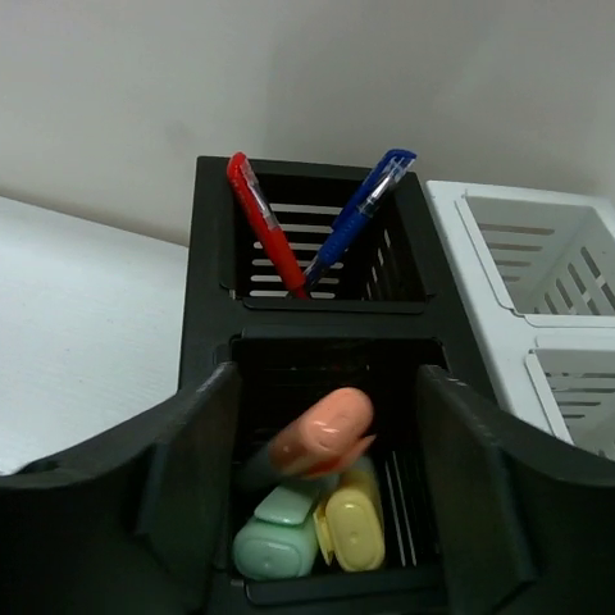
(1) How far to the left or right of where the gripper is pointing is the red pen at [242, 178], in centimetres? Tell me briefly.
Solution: Around 3.7 cm to the left.
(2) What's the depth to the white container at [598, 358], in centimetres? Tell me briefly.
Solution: 20.2 cm or so.
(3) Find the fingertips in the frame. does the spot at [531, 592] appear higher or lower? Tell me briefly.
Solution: The spot at [531, 592] is lower in the frame.
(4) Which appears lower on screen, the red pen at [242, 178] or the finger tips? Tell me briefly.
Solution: The finger tips are lower in the camera image.
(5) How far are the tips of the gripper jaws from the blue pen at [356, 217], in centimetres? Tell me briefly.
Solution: Estimated at 11.1 cm.
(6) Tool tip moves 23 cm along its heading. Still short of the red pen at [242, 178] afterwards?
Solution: No.
